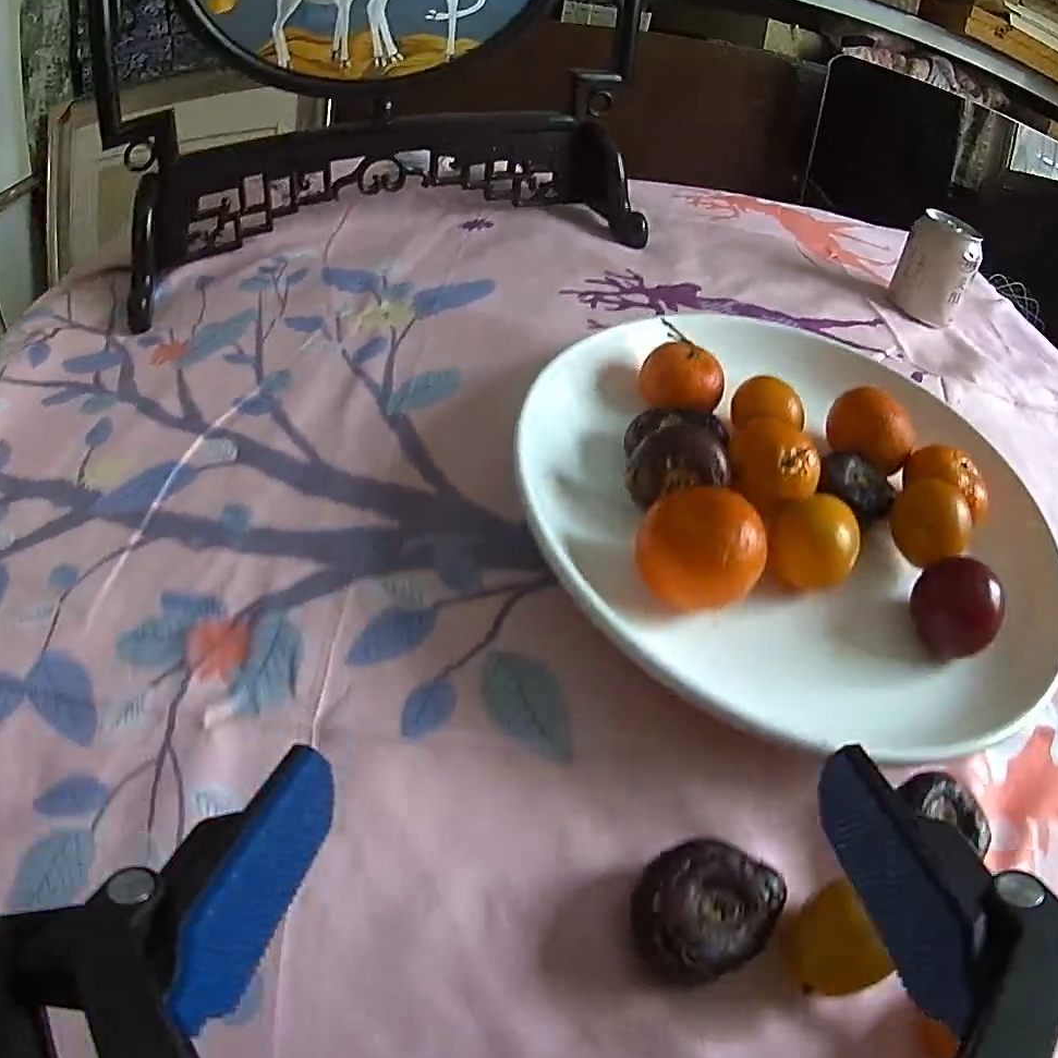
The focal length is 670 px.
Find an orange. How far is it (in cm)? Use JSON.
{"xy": [703, 540], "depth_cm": 21.5}
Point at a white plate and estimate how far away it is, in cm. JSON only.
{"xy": [836, 668], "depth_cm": 23.0}
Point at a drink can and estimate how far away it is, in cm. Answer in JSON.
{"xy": [945, 251], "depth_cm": 42.3}
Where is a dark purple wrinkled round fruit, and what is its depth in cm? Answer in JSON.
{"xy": [703, 910], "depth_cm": 15.8}
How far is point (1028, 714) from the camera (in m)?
0.190
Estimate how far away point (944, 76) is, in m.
0.893
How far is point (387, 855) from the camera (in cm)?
17.4
